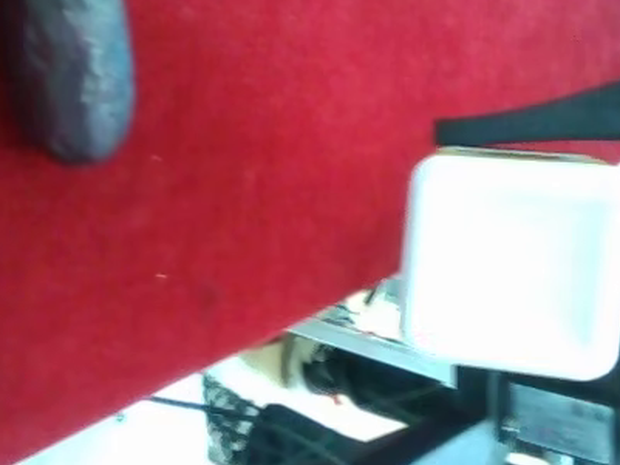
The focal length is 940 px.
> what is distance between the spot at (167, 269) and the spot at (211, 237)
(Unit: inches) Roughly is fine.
About 1 inch, straight-line.
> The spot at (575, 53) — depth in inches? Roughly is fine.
29 inches from the camera.
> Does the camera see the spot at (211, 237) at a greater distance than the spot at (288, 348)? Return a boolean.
False
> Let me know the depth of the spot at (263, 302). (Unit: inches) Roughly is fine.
The camera is 19 inches from the spot at (263, 302).
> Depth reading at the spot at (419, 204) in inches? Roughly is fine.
Looks like 7 inches.
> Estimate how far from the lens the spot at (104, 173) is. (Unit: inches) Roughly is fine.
15 inches from the camera.
